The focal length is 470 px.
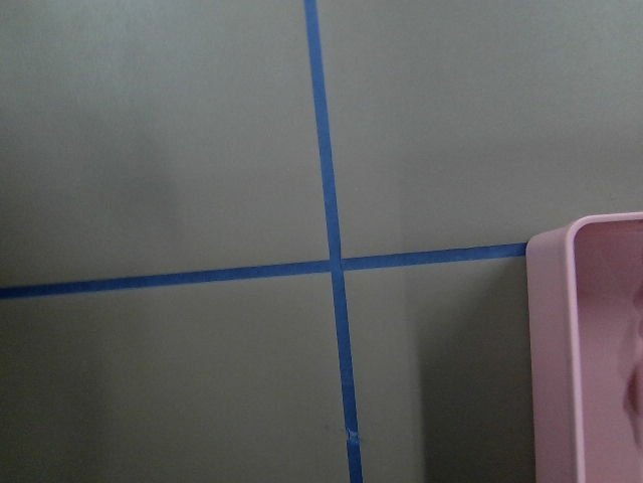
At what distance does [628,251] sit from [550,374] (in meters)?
0.114

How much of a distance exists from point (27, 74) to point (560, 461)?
50.2 centimetres

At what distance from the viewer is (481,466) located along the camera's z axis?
14.12 inches

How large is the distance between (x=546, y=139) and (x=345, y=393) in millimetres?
247

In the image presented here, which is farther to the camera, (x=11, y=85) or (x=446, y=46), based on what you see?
(x=11, y=85)

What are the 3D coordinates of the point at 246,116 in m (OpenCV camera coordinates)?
(-0.060, -0.103, 0.375)

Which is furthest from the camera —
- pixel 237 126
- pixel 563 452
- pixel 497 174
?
pixel 237 126

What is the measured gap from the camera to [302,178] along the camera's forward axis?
37.1cm

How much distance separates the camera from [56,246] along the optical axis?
0.397 meters

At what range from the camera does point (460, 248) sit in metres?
0.357

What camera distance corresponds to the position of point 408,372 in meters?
0.364

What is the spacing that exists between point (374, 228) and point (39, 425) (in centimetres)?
33.3

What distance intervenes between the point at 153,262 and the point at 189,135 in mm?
108

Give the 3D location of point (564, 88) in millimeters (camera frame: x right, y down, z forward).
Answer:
(179, -115, 345)

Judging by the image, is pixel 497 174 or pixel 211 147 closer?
pixel 497 174

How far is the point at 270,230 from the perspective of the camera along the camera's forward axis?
375 mm

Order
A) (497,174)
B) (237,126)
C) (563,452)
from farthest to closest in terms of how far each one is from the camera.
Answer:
(237,126), (497,174), (563,452)

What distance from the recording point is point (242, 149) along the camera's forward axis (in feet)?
1.235

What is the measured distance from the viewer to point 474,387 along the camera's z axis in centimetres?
35.8

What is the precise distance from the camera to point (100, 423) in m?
0.396

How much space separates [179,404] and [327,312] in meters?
0.146

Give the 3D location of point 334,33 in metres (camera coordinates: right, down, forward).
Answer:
(0.009, -0.164, 0.365)

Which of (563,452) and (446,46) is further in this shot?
(446,46)
